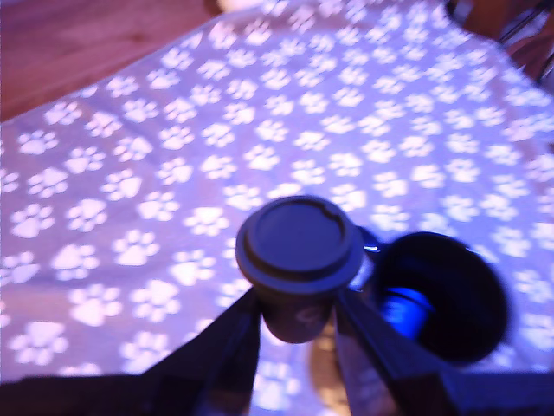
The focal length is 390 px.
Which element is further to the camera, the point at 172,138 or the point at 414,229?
the point at 172,138

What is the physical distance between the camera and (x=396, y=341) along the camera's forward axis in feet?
0.292

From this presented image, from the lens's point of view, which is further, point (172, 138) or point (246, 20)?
point (246, 20)

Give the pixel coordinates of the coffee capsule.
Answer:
(405,314)

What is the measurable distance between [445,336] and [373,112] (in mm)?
270

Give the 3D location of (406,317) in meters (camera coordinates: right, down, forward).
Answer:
(0.087, 0.073, 0.270)

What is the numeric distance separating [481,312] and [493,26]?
0.571 metres

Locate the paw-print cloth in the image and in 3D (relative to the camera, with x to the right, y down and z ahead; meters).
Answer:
(173, 173), at (-0.099, -0.036, 0.366)

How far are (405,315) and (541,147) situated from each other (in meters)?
0.286

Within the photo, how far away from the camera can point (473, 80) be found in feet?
1.664

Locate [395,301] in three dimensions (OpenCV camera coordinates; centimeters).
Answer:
(8.1, 6.3, 27.7)

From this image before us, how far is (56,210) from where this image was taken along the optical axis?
1.080 ft

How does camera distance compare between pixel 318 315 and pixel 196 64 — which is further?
pixel 196 64

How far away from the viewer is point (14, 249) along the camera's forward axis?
0.305 meters

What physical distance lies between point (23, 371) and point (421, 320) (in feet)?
0.883

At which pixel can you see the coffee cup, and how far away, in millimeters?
(299,243), 106 millimeters

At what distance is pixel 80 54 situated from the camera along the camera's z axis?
0.452m

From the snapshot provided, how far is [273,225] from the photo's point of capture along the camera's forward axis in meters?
0.110

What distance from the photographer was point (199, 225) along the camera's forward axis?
0.336m

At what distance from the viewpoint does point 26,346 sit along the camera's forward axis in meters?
0.266
